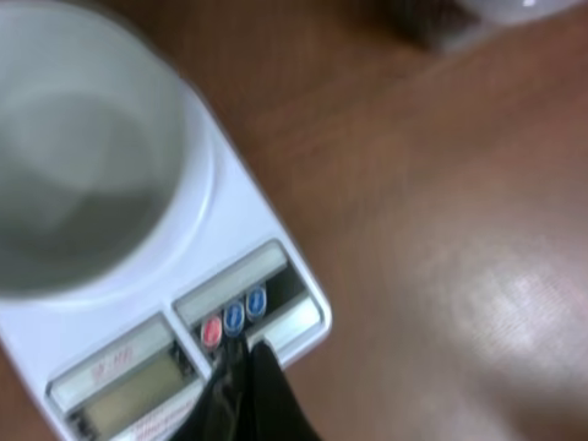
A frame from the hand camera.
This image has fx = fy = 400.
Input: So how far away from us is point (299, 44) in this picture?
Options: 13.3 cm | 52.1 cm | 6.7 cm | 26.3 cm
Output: 26.3 cm
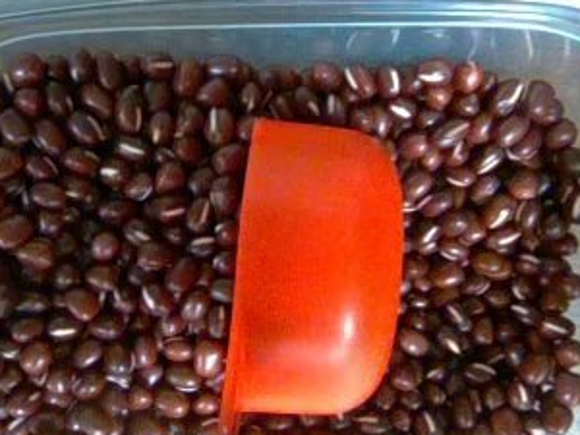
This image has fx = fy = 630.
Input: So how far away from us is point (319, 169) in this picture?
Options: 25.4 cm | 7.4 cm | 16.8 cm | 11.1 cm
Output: 11.1 cm
